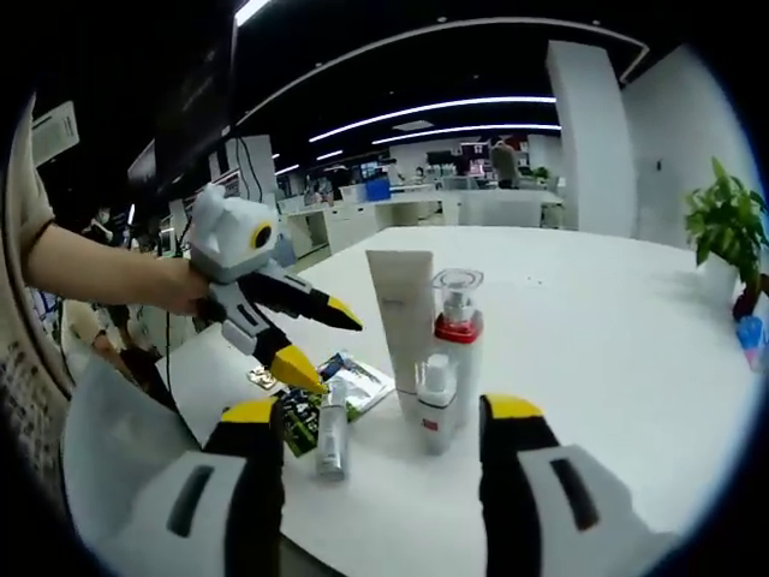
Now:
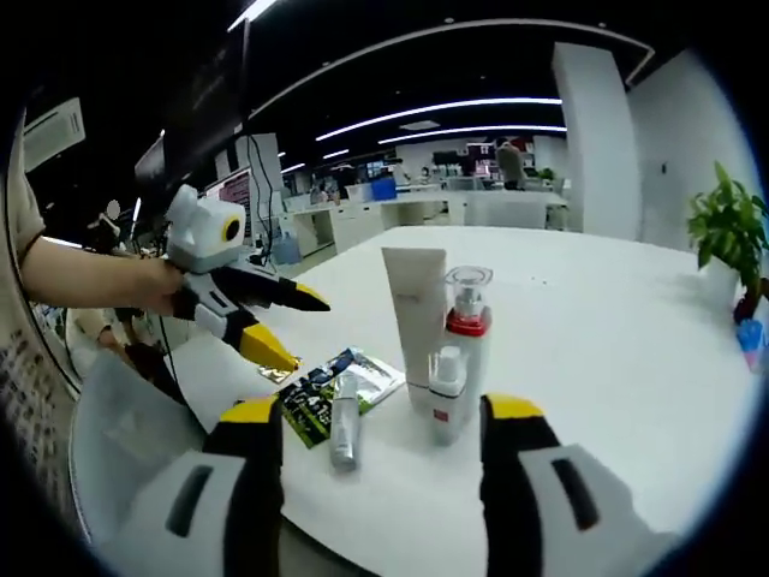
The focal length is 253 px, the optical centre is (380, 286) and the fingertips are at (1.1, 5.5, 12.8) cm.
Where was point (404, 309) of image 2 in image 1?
[390, 314]
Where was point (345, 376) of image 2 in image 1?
[334, 382]
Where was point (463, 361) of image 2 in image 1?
[451, 369]
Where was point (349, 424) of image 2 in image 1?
[337, 433]
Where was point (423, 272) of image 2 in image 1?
[410, 275]
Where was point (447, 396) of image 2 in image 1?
[436, 406]
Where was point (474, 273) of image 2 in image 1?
[462, 276]
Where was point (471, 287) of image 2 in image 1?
[460, 292]
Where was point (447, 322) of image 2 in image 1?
[436, 328]
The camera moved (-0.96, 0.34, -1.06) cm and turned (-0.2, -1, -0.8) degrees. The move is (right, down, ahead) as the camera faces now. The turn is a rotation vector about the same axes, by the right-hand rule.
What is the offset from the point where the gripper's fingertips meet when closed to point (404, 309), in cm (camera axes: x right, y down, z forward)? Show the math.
Same point in image 1: (390, 314)
Lens distortion: small
With the camera's turn undone = (390, 314) rotated by (0.2, 1, 0.8) degrees = (394, 313)
Disparity in x = 394 - 404 = -10 px
Pixels from centre = 394 - 380 = 14 px
Depth = (focal length * move right - pixels from centre * move ahead) / disparity = (253 * (-0.96) - 14 * (-1.06)) / (-10) = (-242.88 - (-14.84)) / (-10) = -228.04 / (-10) = 22.8 cm
Right of the camera = (x - centre x) * depth / focal length = (404 - 380) * 22.8 / 253 = 2.2 cm
Down from the camera = (y - centre y) * depth / focal length = (309 - 286) * 22.8 / 253 = 2.1 cm
From the fingertips = (right, down, depth) - fingertips = (2.2, 2.1, 22.8) - (1.1, 5.5, 12.8) = (1.1, -3.4, 10.0) cm
Would closing now pinch that exact spot? no
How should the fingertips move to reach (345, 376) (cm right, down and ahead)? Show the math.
Same point in image 1: (334, 382)
Lens distortion: small
With the camera's turn undone = (334, 382) rotated by (0.2, 1, 0.8) degrees = (337, 380)
Disparity in x = 337 - 345 = -8 px, too small to triangulate
Depth by eye ≈ 31.8 cm
Right of the camera ≈ -4.7 cm
Down from the camera ≈ 12.0 cm
From the fingertips = (right, down, depth) - fingertips = (-4.7, 12.0, 31.8) - (1.1, 5.5, 12.8) = (-5.8, 6.5, 19.0) cm
Would closing now pinch that exact spot? no
